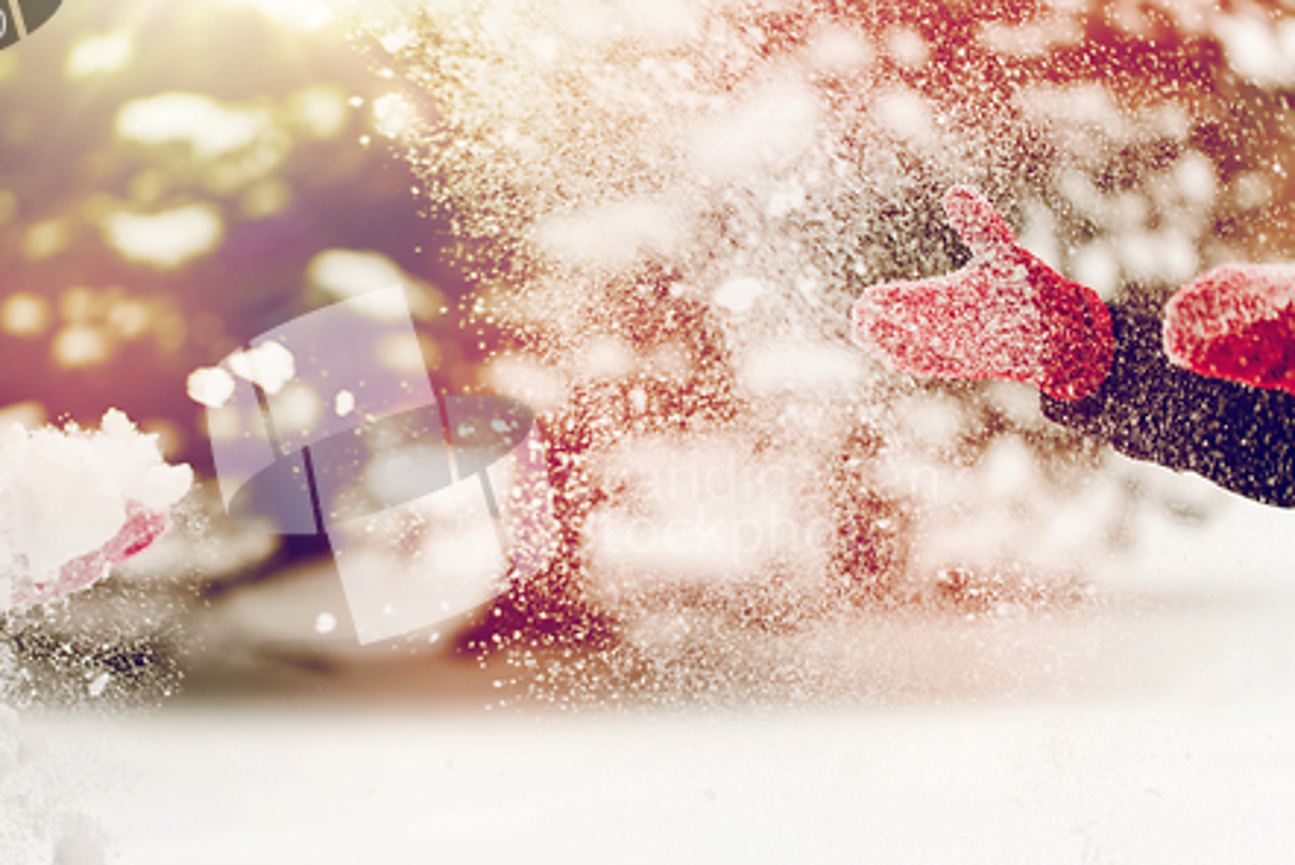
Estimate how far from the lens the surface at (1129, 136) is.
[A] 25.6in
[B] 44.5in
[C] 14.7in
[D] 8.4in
[B] 44.5in
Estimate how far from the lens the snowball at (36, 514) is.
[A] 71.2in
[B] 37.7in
[B] 37.7in
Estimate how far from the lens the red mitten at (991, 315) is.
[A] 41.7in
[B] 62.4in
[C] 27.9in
[A] 41.7in
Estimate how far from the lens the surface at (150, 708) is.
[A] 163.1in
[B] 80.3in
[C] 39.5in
[C] 39.5in
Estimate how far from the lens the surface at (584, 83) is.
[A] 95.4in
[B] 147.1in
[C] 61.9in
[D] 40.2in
[D] 40.2in
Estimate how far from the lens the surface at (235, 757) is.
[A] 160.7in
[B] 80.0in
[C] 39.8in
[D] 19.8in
[C] 39.8in
